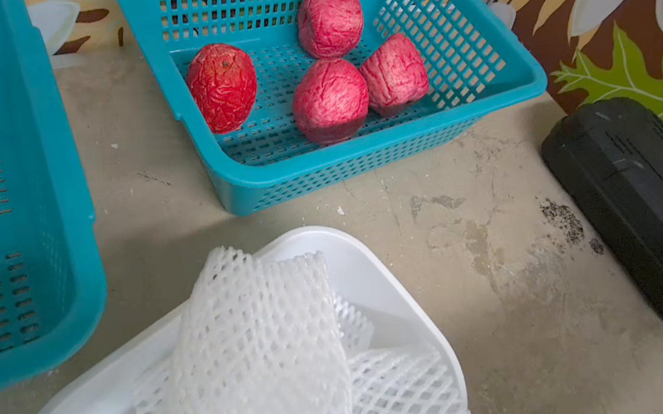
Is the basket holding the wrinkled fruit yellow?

No, the basket holding the wrinkled fruit is teal.

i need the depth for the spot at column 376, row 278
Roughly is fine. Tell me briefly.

Around 288 mm.

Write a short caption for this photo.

Wrinkled red fruit and foam netting in containers

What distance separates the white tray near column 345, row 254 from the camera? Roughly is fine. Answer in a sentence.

I'd say 294 mm.

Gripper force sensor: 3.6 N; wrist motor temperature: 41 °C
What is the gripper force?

3.6 N

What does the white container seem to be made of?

It seems to be made of plastic.

